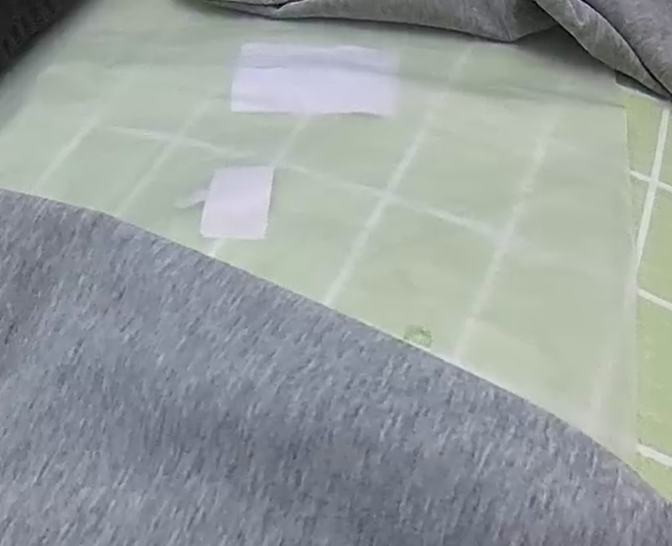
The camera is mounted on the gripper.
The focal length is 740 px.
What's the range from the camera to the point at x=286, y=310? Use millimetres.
196 mm, roughly.
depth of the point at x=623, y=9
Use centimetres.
Close to 26.4 cm.
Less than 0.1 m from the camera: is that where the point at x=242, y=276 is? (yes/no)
no
